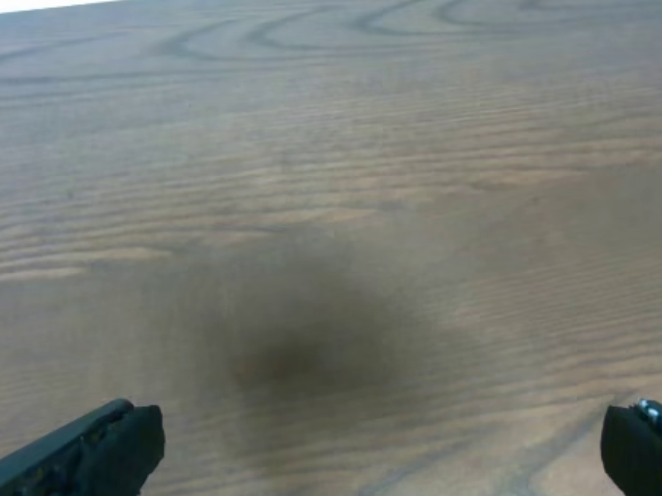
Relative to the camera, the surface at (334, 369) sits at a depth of 32.6 cm.
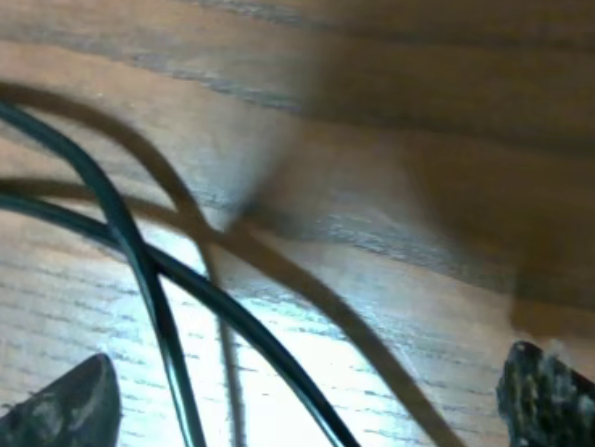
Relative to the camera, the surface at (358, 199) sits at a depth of 10.9 cm.
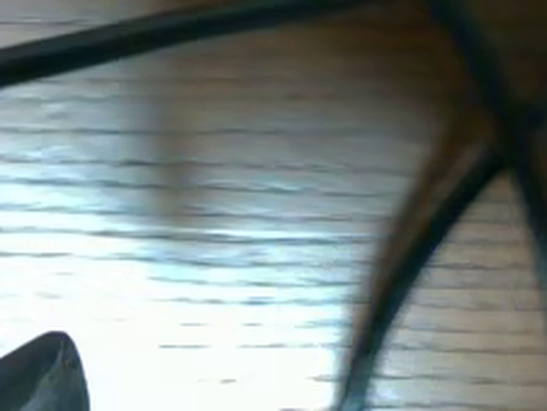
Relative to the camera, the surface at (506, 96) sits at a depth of 11.7 cm.
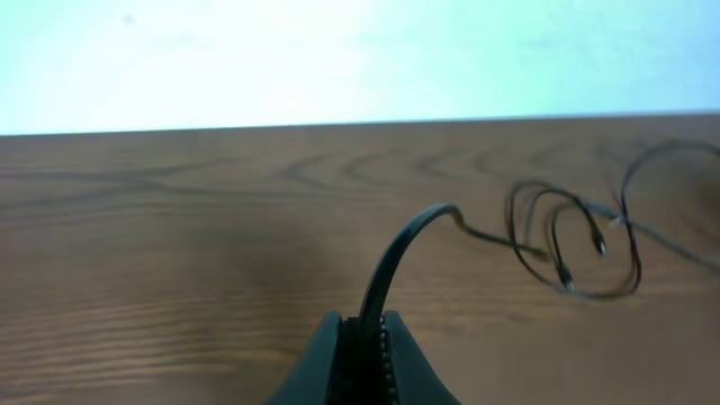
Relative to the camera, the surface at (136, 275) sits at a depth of 40.6 cm.
